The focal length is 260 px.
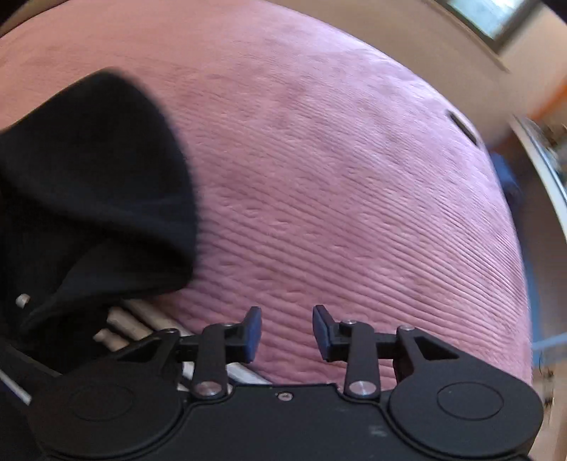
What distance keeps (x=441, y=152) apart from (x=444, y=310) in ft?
1.271

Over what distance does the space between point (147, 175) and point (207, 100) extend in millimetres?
202

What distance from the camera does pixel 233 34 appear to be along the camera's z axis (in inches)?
16.92

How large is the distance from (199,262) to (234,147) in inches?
5.69

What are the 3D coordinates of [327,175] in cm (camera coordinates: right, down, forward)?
(5.1, -8.7, 31.1)

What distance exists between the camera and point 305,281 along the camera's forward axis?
0.785 feet

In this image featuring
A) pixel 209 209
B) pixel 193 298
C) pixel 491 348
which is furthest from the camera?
pixel 491 348

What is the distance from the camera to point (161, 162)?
6.42 inches

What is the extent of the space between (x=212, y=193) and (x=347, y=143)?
22.0cm

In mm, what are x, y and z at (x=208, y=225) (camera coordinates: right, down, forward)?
(-70, -18, 230)

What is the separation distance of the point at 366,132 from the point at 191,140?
0.282 metres

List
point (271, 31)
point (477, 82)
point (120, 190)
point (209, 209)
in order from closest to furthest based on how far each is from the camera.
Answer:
point (120, 190) → point (209, 209) → point (271, 31) → point (477, 82)

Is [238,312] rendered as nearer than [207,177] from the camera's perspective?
Yes

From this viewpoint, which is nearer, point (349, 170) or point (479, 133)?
point (349, 170)

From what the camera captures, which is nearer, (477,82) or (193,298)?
(193,298)

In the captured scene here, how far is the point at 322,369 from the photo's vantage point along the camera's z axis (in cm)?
20.8

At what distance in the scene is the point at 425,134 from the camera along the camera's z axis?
0.501 meters

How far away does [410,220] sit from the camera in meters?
0.333

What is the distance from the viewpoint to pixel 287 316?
0.718 feet

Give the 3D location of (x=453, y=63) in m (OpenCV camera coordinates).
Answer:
(1.015, -1.104, 1.049)

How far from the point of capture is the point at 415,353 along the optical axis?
69mm

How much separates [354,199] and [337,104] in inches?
8.40

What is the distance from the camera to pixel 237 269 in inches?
8.74
